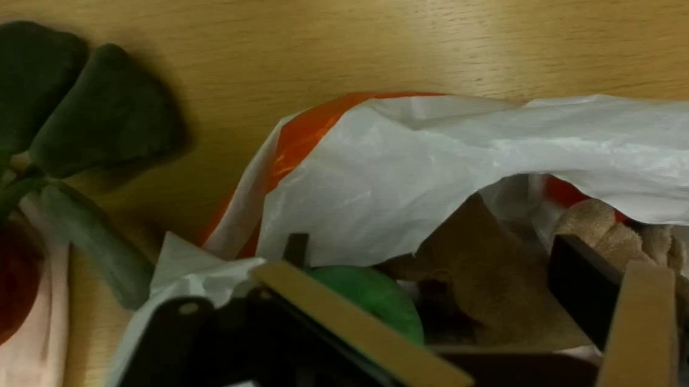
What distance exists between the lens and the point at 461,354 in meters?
0.094

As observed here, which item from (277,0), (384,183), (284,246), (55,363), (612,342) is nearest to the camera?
(612,342)

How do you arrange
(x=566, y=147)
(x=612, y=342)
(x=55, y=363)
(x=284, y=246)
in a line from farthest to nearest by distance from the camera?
1. (x=55, y=363)
2. (x=284, y=246)
3. (x=566, y=147)
4. (x=612, y=342)

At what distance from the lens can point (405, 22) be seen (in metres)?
0.258

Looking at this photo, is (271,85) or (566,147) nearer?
(566,147)

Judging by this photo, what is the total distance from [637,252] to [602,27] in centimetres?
13.4

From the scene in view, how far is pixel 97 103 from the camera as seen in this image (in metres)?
0.246

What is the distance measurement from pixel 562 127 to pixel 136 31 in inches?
9.20

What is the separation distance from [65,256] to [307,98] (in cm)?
17.5

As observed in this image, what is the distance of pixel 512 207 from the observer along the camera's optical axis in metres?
0.268

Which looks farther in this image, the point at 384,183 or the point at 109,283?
the point at 109,283

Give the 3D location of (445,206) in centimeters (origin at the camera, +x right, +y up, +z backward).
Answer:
(4.3, -0.5, -19.1)

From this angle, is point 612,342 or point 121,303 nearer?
point 612,342

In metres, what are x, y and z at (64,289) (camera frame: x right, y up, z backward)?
(-0.171, -0.059, -0.276)

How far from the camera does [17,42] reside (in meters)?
0.247

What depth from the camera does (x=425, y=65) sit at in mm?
262

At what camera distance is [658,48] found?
0.258 meters

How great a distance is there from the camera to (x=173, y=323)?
3.84 inches

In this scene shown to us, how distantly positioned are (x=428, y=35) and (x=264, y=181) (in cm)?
12.8

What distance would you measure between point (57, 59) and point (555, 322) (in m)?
0.298

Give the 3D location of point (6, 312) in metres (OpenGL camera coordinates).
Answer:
(-0.162, -0.057, -0.217)

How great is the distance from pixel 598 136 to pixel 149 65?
0.238 m

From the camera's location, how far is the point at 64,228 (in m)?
0.234
